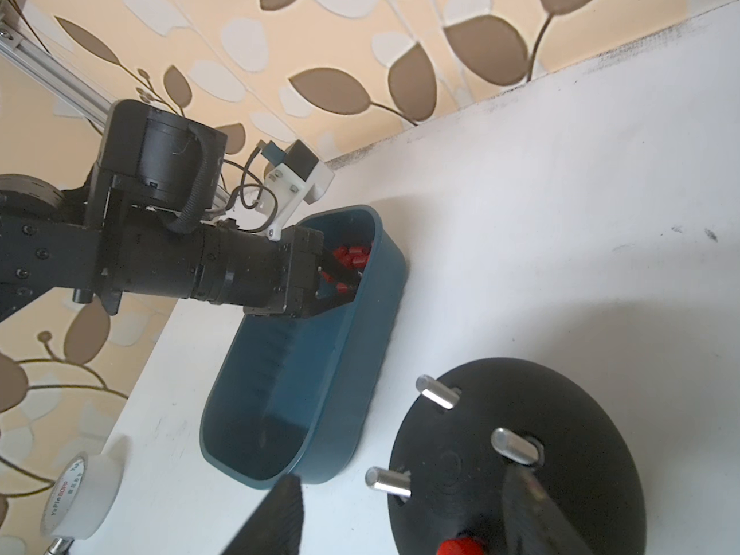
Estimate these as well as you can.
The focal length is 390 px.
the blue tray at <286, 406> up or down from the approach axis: down
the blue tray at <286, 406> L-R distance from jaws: 11.9 cm left
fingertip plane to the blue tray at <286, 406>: 24.3 cm
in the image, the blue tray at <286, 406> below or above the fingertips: above
